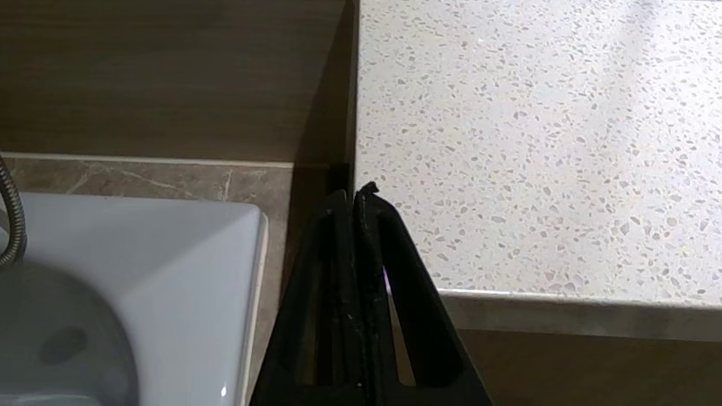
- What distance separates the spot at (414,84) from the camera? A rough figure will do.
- 377 mm.
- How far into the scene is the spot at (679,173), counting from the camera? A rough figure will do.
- 339 mm.
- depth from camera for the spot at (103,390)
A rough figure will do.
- 775 mm.
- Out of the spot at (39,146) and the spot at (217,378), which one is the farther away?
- The spot at (39,146).
